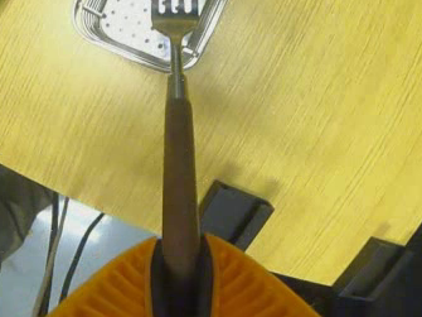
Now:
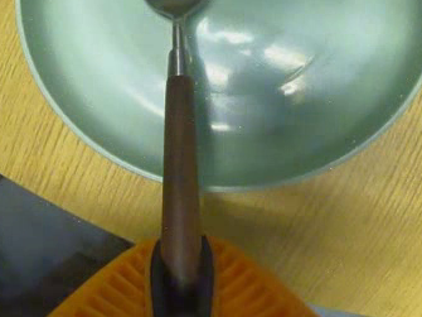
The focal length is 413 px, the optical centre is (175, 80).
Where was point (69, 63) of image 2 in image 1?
out of view
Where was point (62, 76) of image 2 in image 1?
out of view
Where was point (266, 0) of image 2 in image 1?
out of view
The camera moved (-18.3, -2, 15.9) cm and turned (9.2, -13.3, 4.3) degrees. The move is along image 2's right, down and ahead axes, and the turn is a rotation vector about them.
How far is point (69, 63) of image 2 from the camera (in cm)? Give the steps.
In image 1: out of view, so can't triangulate
Estimated depth ≈ 20.6 cm
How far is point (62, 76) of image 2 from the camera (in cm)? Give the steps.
In image 1: out of view, so can't triangulate
Estimated depth ≈ 20.1 cm
